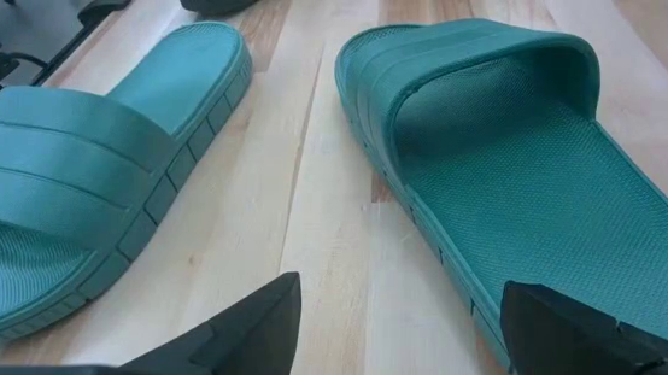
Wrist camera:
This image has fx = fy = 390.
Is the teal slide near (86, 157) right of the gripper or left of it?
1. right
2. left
2
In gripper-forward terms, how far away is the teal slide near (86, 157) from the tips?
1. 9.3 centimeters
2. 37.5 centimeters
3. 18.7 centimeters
1
